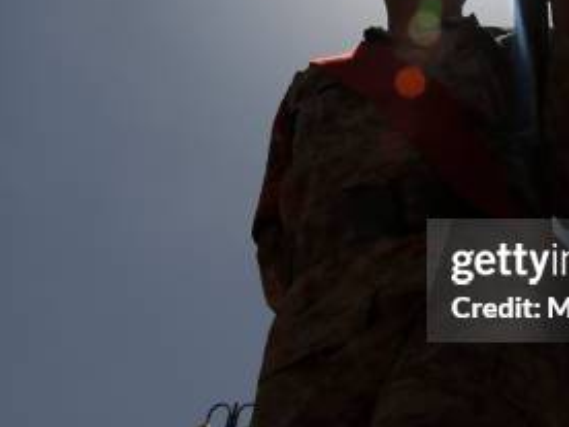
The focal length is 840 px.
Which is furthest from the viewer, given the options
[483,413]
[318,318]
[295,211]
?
[295,211]

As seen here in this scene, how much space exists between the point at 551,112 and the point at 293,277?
3.24 feet

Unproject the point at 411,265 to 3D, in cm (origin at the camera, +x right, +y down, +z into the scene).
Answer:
(35, 14, 234)

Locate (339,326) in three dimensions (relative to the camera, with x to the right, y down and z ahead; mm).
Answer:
(152, 312, 2342)

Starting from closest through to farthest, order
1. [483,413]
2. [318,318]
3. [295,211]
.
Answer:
[483,413], [318,318], [295,211]

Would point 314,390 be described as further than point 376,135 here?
No

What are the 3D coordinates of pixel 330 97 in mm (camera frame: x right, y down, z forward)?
(169, -418, 3007)

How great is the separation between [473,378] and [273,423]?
0.57 m

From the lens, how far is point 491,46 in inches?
112

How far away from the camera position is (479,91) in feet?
8.87

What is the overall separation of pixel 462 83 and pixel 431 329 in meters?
0.93

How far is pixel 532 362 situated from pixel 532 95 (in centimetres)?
79

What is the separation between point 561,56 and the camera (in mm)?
2370

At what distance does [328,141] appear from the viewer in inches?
112

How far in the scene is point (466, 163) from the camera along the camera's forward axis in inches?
97.0

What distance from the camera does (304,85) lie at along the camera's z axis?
3.20 metres

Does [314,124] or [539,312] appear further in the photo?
[314,124]

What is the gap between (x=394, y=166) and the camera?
258 centimetres

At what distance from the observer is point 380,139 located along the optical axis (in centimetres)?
271

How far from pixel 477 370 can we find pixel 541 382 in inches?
8.6

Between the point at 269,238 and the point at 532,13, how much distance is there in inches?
50.3

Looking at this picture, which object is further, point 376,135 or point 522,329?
point 376,135

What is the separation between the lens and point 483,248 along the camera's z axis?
93.4 inches
